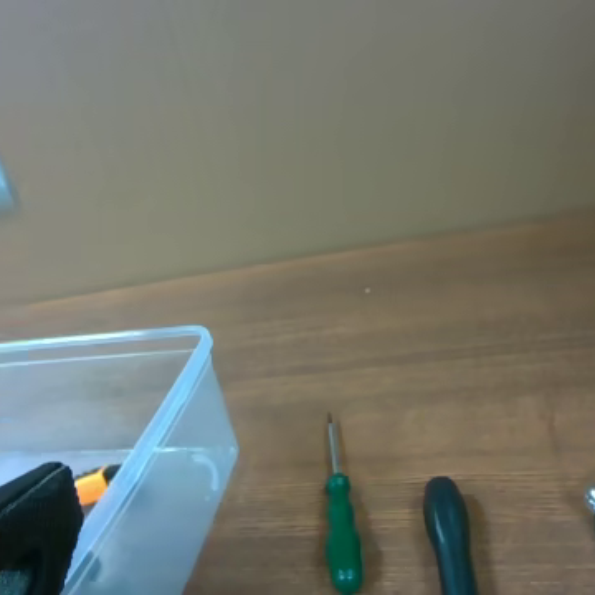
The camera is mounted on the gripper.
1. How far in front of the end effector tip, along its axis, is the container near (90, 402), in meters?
0.242m
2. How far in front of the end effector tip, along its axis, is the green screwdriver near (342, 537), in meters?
0.133m
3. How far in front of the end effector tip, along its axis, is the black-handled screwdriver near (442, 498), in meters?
0.147m
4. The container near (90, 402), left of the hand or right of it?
left
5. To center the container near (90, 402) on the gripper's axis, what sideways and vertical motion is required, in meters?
left: 0.180m, down: 0.156m
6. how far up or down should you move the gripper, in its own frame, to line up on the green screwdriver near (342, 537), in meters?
down: 0.164m
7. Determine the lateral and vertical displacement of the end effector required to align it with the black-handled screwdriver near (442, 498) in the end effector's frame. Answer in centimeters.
right: 5.4cm, down: 14.9cm
